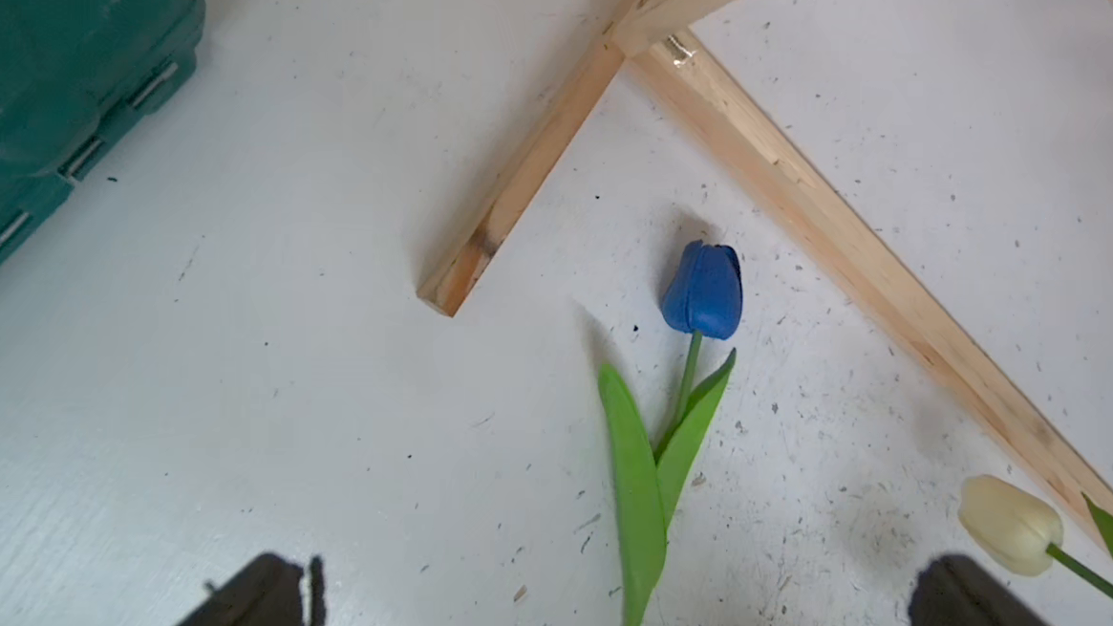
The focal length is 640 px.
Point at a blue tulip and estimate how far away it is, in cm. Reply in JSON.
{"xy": [703, 304], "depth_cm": 27.9}
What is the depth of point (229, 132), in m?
0.224
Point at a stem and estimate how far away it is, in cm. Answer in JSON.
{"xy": [1053, 550], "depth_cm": 35.0}
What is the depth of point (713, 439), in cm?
31.0
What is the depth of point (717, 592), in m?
0.306
